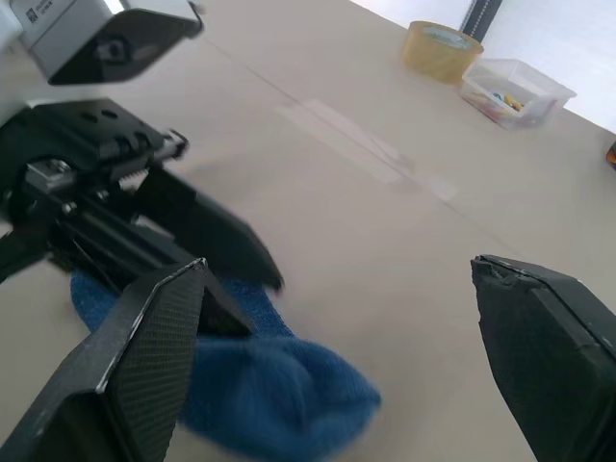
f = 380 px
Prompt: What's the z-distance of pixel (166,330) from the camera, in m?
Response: 0.074

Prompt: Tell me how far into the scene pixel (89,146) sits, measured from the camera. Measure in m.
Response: 0.127

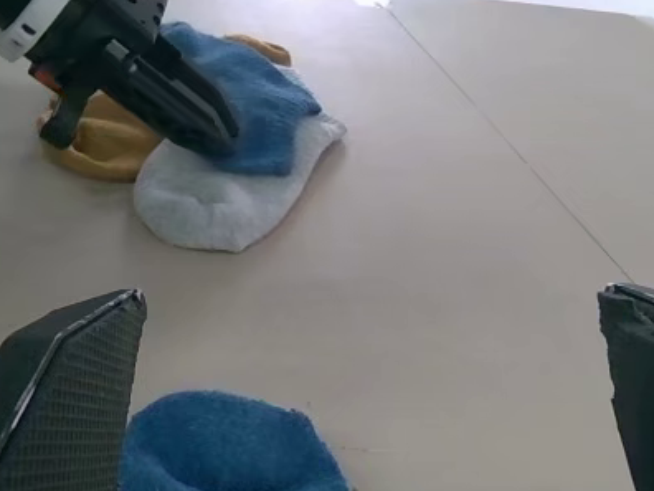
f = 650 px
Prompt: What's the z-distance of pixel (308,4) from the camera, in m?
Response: 0.593

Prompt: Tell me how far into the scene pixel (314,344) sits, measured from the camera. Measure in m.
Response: 0.263

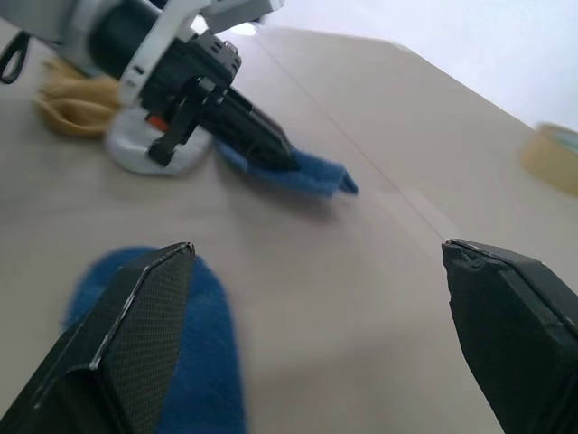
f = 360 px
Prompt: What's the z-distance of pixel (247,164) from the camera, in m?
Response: 0.252

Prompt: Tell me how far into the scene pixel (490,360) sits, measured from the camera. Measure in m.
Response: 0.074

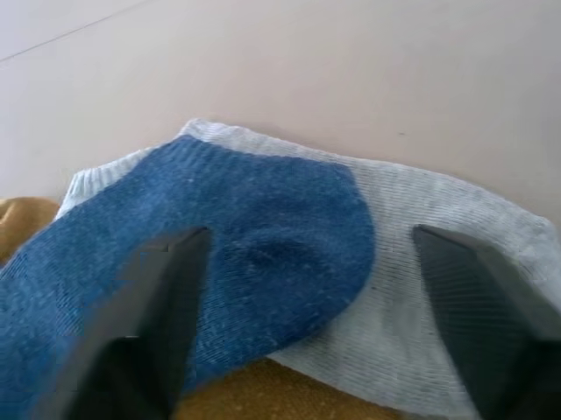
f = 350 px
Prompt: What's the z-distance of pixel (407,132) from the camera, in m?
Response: 0.133

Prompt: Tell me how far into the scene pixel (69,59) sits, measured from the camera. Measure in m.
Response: 0.231

